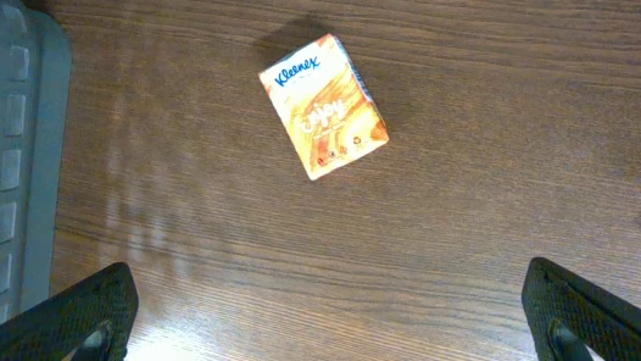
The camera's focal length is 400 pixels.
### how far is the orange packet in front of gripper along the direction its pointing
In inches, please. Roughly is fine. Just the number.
6

